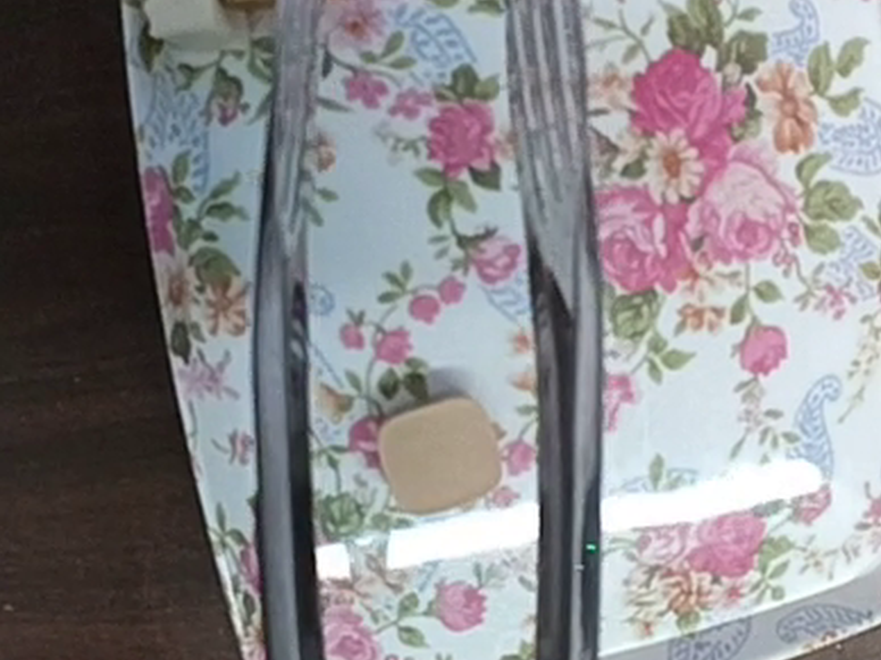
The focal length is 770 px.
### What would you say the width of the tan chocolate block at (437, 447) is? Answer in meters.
0.027m

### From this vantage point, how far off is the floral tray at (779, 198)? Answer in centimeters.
18.9cm

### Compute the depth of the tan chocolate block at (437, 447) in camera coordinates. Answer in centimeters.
17.7cm

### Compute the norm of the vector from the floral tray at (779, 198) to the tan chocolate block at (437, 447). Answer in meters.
0.112m

